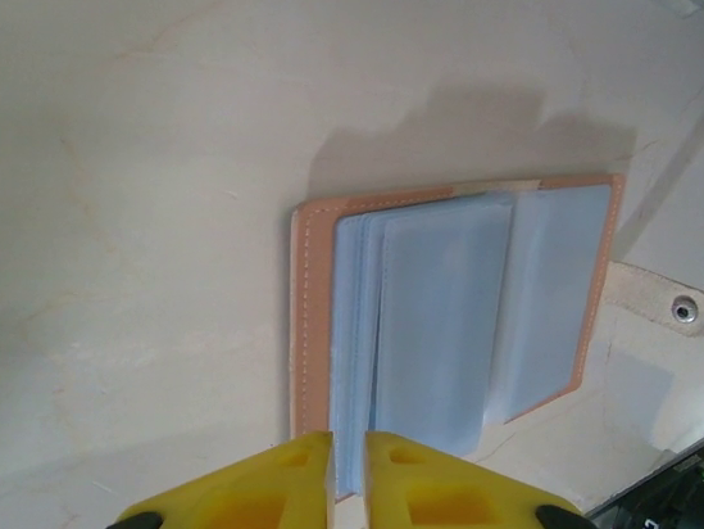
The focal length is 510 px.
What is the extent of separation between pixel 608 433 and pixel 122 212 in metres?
0.308

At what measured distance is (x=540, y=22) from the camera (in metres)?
0.169

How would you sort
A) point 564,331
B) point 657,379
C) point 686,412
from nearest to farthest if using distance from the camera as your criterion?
1. point 564,331
2. point 657,379
3. point 686,412

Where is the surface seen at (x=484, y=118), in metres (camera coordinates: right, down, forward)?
(0.043, -0.048, 0.166)

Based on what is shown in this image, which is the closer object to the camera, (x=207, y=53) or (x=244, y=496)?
(x=244, y=496)

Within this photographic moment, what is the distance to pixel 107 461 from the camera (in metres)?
0.123

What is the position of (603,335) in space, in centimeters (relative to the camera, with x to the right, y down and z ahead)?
(13.1, 3.7, 26.3)

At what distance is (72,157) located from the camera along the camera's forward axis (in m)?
0.100

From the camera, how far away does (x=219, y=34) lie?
110mm

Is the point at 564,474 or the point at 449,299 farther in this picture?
the point at 564,474

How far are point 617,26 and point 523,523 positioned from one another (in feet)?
0.650

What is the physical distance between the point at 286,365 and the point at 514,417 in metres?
0.117

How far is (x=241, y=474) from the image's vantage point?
73 millimetres

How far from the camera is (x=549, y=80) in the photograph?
0.180 meters

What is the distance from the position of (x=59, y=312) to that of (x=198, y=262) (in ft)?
0.105

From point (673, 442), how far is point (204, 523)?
43.5cm

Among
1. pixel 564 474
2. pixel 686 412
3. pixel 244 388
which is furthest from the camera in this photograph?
pixel 686 412

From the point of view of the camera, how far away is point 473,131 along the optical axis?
0.165 meters

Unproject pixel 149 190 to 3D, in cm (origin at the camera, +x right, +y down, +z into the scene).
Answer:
(-4.5, -1.6, 11.1)

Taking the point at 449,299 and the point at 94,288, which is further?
the point at 449,299

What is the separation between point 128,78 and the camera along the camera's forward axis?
10.2 centimetres

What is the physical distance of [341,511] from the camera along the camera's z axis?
7.18 inches

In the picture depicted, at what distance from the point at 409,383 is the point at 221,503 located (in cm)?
10.0
